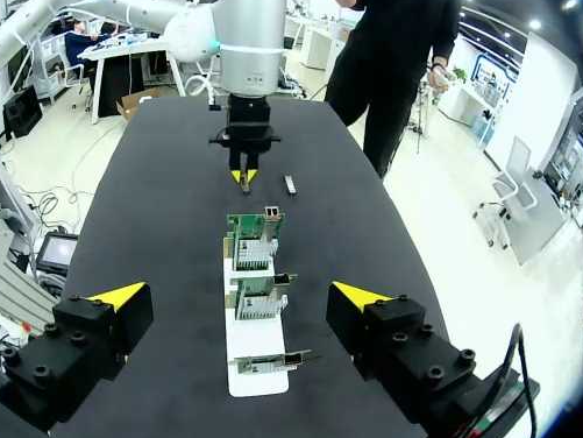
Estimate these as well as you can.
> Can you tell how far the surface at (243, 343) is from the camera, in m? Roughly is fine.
Roughly 0.31 metres from the viewpoint.
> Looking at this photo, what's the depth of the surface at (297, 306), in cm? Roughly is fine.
Roughly 36 centimetres from the viewpoint.
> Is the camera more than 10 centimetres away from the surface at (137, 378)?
yes
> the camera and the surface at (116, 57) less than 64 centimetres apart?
no
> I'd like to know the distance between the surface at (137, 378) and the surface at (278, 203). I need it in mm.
~397 millimetres
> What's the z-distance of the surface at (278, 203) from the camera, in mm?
That's 485 millimetres.
